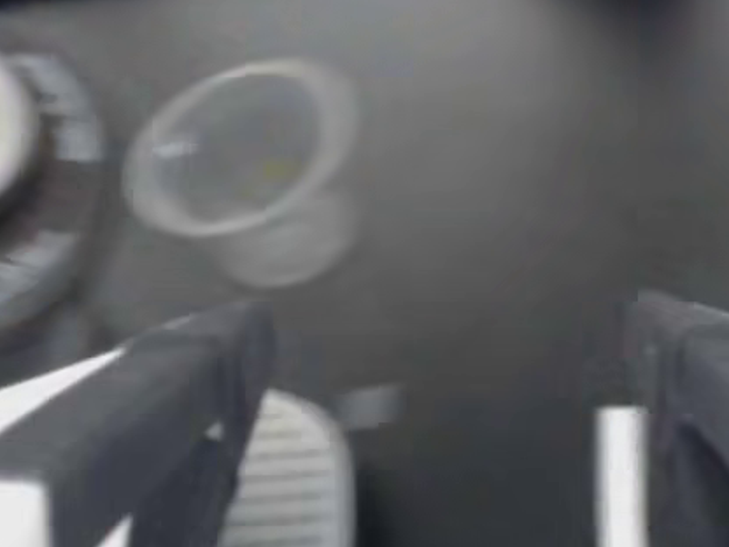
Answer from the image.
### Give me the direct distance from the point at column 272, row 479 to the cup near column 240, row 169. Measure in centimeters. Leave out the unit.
17.5

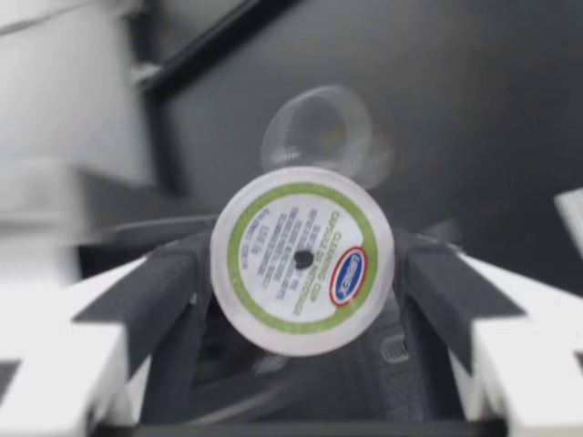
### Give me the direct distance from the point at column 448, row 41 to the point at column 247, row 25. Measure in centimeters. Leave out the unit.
25.0

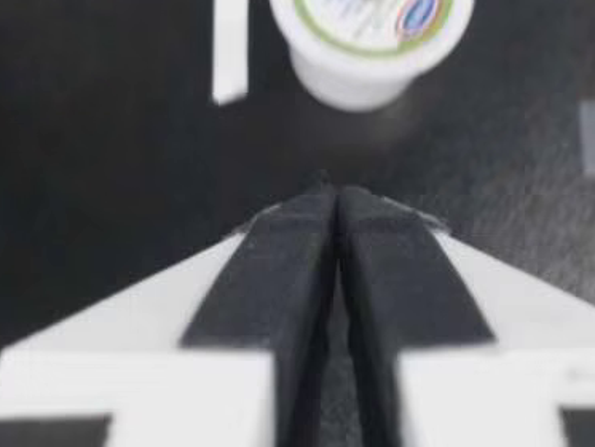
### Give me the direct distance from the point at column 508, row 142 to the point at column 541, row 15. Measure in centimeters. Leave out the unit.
4.0

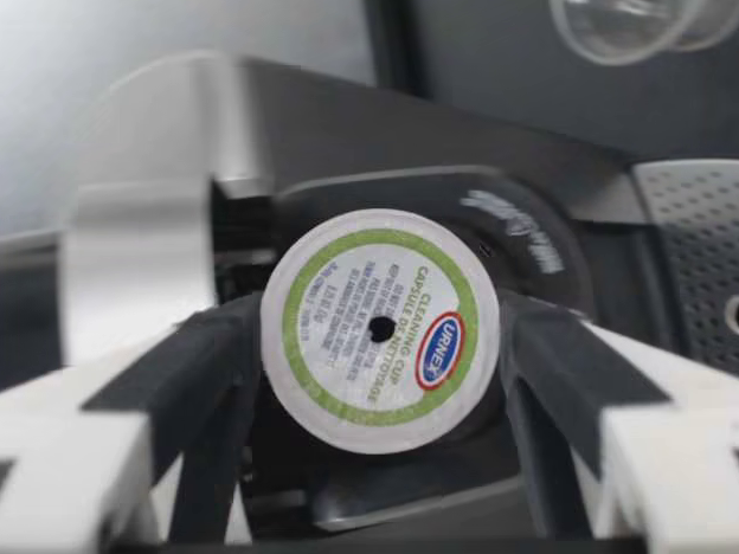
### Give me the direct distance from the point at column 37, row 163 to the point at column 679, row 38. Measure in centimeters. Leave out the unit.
44.8

